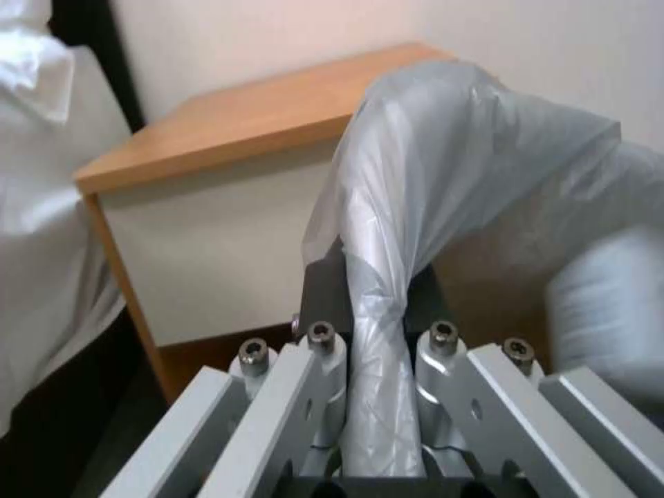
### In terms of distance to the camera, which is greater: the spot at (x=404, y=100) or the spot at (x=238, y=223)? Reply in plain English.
The spot at (x=238, y=223) sits farther back.

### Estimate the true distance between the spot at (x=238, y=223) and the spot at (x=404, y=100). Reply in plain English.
That's roughly 24 cm.

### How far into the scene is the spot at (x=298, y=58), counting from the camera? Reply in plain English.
It's roughly 59 cm from the lens.

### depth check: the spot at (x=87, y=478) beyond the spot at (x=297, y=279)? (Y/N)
Y

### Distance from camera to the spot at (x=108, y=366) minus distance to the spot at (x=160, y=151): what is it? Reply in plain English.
That's about 14 cm.

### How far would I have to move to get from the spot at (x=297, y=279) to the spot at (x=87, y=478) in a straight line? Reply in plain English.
I'd say 33 cm.

